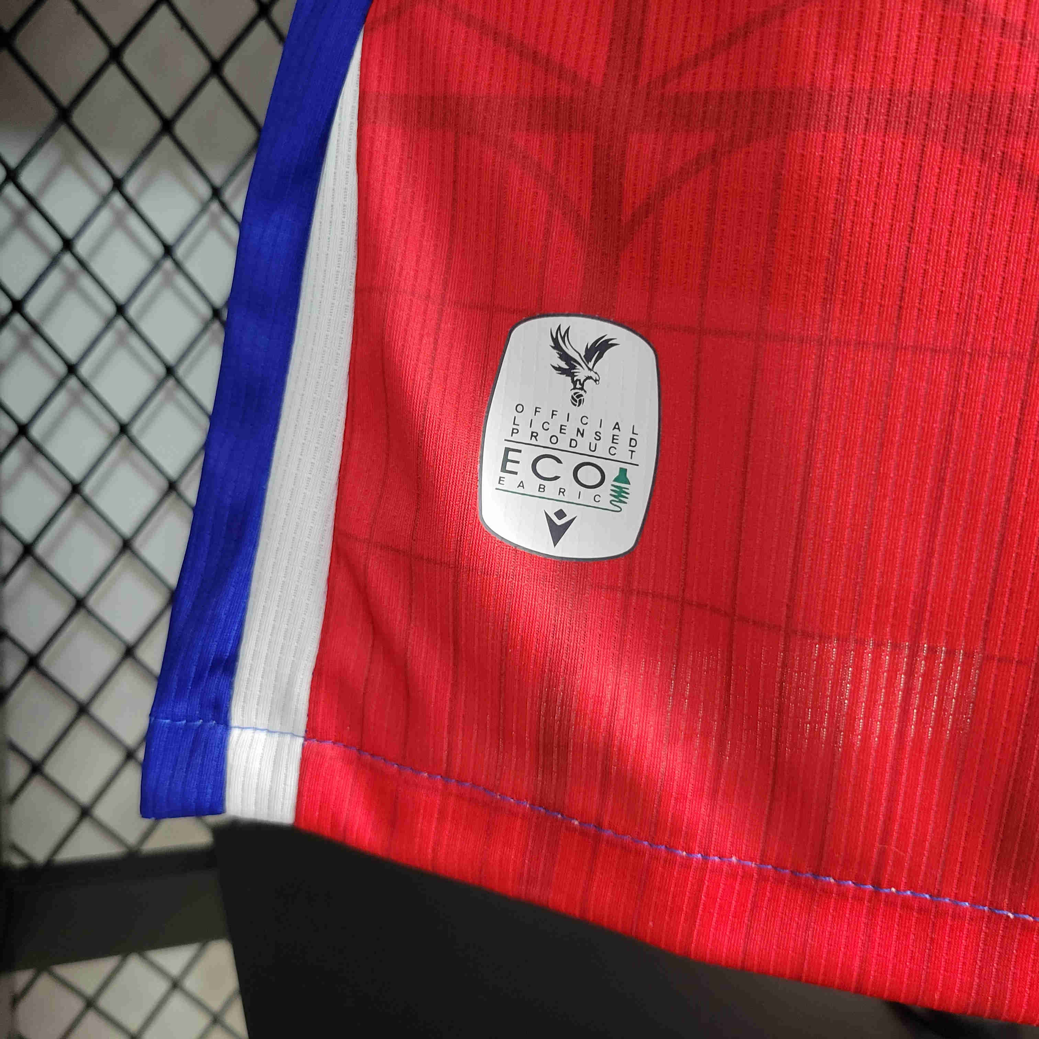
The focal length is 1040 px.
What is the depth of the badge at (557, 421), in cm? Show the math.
Opposite edges: (568, 314), (568, 560)
Real span: about 5.9 cm
Span in the image = 560 - 314 = 246 px
Depth = focal length * real span / span in the image = 1040 * 5.9 / 246 = 24.9 cm
